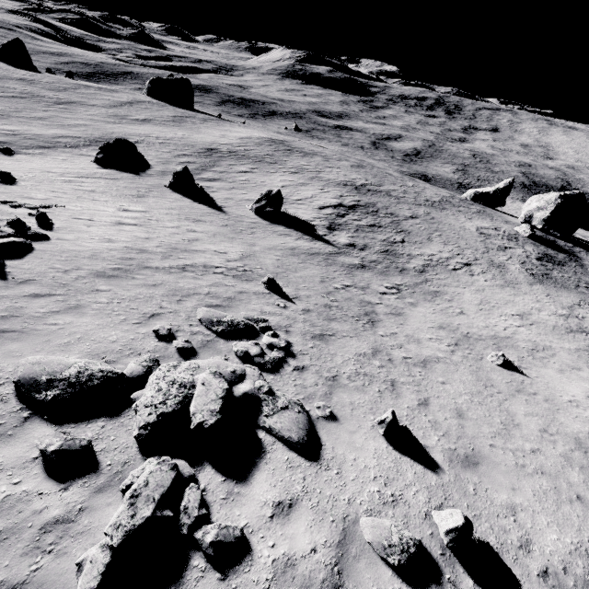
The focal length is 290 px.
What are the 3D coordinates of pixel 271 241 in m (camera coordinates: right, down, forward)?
(-1.62, -3.66, 20.38)

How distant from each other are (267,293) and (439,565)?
10523mm

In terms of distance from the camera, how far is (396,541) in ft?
17.0

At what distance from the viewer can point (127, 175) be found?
28.9 meters

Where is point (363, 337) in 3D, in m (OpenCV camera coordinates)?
(2.93, 1.80, 12.41)

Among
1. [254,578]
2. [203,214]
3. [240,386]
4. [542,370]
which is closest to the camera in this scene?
[254,578]

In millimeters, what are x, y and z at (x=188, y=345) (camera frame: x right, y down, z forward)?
(-3099, 1489, 8586)

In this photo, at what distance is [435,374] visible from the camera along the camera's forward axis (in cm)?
1121

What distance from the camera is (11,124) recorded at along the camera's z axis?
39094mm

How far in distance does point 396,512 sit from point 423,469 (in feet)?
5.19

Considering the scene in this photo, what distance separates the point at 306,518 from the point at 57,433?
4.80 meters

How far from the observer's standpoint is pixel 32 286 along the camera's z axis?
9250 mm

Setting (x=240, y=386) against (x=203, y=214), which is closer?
(x=240, y=386)

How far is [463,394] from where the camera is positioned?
1042 cm

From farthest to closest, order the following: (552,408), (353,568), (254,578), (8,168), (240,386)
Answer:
1. (8,168)
2. (552,408)
3. (240,386)
4. (353,568)
5. (254,578)

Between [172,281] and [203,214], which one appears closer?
[172,281]

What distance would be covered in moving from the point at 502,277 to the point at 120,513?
28.3m

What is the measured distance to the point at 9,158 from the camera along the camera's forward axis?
28.4 m

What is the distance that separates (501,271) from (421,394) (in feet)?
69.4

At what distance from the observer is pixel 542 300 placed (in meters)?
21.6

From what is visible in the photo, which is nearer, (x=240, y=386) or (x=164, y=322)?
(x=240, y=386)

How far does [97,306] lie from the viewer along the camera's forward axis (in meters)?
9.26

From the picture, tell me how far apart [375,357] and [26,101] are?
73082mm
